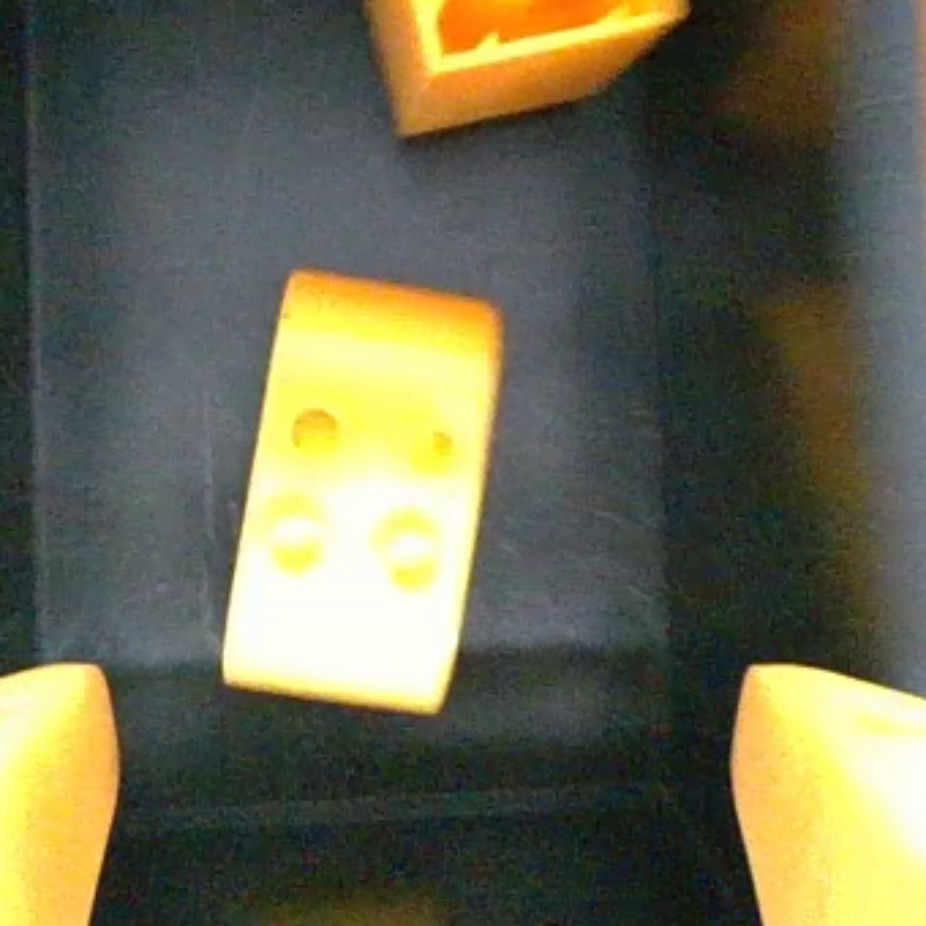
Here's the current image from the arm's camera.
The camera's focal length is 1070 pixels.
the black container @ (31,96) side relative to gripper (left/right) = Left
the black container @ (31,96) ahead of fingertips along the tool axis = 0.111 m
